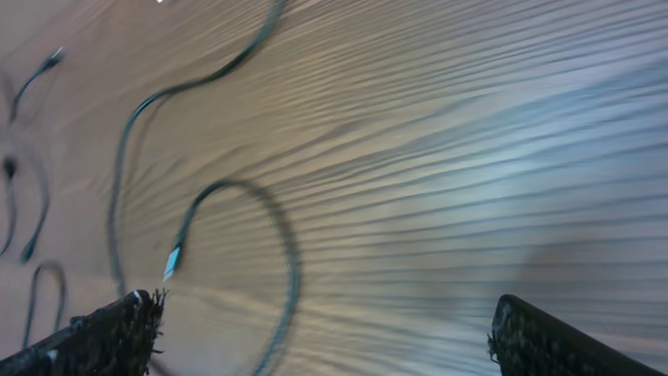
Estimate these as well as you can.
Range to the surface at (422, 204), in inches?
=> ~7.8 inches.
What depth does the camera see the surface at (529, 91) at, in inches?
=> ~6.8 inches.
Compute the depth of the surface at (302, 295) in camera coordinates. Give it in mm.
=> ~240 millimeters.
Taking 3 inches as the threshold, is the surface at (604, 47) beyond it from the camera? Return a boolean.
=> True
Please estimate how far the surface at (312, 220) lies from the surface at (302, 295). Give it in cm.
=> ~5.3 centimeters.
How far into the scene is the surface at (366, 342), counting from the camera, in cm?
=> ~21.2 centimeters.
